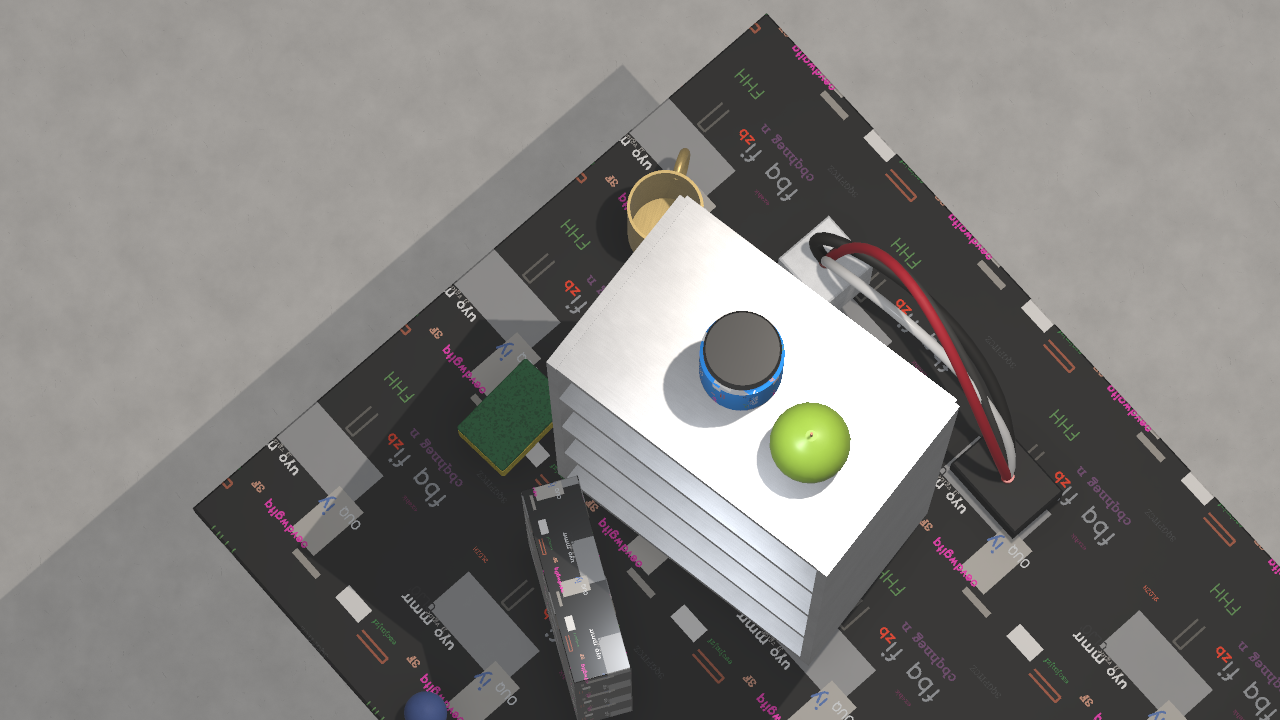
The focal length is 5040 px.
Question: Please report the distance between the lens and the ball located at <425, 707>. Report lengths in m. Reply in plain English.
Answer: It's about 4.98 meters away.

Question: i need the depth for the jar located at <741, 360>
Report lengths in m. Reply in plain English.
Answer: 4.43 meters from the camera.

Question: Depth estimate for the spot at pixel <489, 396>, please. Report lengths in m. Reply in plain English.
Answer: Approximately 5.05 meters.

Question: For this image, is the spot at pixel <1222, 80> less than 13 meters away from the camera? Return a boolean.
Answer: True

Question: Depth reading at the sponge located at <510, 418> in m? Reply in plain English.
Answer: 5.04 meters from the camera.

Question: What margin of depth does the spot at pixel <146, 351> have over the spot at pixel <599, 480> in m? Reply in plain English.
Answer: Approximately 1.04 meters.

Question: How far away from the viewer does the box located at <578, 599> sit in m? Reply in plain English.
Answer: Around 4.74 meters.

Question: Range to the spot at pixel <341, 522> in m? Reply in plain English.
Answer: Roughly 5.06 meters from the viewpoint.

